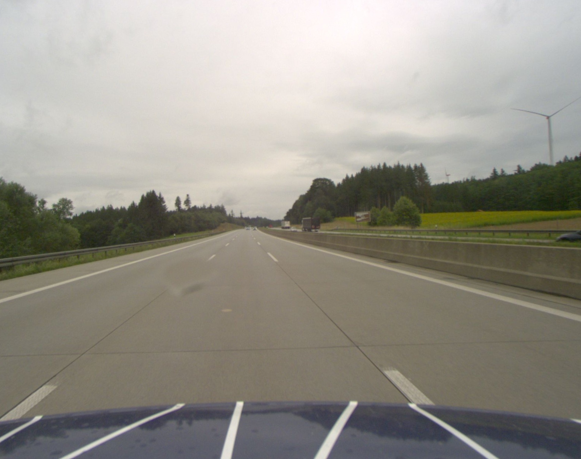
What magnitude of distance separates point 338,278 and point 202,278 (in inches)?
181

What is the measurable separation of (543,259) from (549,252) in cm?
163

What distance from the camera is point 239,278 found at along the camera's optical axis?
1111 centimetres

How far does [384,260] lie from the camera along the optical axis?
16.3 meters

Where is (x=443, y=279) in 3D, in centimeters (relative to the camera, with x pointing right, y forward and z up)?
(440, 1076, -149)

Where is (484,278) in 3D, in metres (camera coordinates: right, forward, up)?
(5.07, 9.93, -1.32)

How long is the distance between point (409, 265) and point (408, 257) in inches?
14.7

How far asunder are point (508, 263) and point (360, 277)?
384cm

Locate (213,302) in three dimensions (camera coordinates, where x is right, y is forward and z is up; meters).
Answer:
(-1.83, 7.58, -1.70)

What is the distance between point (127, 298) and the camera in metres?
8.11

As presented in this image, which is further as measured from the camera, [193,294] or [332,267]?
[332,267]

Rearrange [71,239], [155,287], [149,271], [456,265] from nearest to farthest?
[155,287], [456,265], [149,271], [71,239]

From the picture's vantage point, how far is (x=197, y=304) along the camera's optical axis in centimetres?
739

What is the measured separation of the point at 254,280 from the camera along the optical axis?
36.0 ft

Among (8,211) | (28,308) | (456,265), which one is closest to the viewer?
(28,308)

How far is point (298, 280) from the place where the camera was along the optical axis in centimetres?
1077

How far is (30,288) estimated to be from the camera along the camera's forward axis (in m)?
9.66

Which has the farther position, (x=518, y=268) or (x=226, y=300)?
(x=518, y=268)

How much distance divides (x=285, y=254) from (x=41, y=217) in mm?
40777

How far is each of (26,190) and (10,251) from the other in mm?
8186

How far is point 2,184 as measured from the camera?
132 ft

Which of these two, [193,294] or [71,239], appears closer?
[193,294]

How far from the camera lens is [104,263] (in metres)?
17.7
